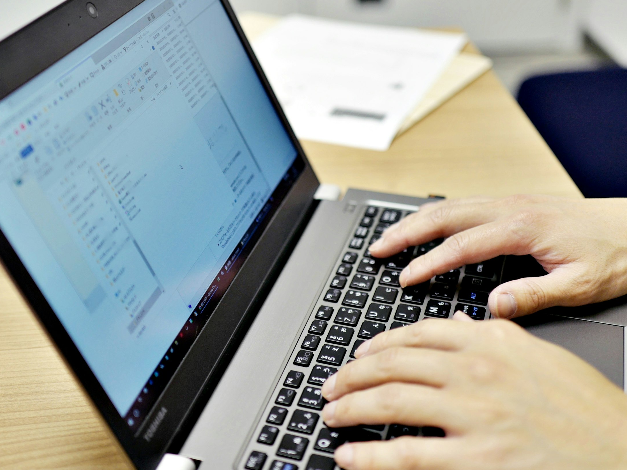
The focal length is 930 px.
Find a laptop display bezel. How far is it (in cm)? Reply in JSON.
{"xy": [32, 61], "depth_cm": 41.4}
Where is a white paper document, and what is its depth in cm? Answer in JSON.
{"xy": [353, 76], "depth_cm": 84.2}
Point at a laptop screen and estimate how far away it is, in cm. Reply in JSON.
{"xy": [135, 180], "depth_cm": 46.0}
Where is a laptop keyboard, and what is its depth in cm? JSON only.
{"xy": [333, 345], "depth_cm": 49.2}
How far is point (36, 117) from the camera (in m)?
0.410
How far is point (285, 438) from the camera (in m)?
0.436
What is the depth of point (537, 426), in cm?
40.8
